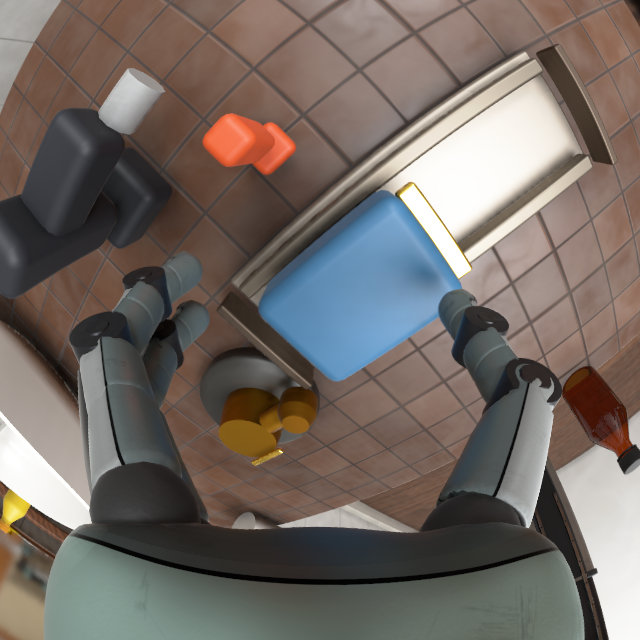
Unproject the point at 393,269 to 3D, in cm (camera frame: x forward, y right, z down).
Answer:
(14.5, 3.5, -2.4)

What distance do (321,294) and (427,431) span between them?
241 millimetres

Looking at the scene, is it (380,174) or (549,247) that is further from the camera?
(549,247)

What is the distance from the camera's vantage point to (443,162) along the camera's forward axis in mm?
173

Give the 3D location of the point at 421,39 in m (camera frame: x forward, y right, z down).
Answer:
(0.142, 0.068, -0.187)

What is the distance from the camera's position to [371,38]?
0.146 metres

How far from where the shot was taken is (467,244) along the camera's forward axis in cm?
18.6

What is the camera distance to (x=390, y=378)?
28.0cm

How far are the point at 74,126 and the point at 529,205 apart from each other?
0.814 ft

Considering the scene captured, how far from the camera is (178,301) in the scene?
253 mm

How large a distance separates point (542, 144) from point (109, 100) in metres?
0.256

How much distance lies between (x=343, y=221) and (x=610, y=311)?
0.303 m

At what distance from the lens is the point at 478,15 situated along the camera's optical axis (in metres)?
0.124

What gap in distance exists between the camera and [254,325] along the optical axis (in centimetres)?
21.6

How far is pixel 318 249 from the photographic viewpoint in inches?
5.91

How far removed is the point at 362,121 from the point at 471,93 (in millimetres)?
76

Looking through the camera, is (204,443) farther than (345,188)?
Yes

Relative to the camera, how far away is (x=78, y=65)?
144 millimetres

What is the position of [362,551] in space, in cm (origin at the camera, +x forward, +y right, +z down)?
(3.0, 0.5, 2.7)

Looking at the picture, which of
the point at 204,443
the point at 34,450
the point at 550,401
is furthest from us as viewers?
the point at 204,443

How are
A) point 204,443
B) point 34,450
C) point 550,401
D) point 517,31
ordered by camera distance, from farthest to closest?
point 204,443 → point 34,450 → point 517,31 → point 550,401

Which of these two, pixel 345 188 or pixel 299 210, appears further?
pixel 299 210

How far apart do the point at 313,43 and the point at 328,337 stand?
0.192 meters
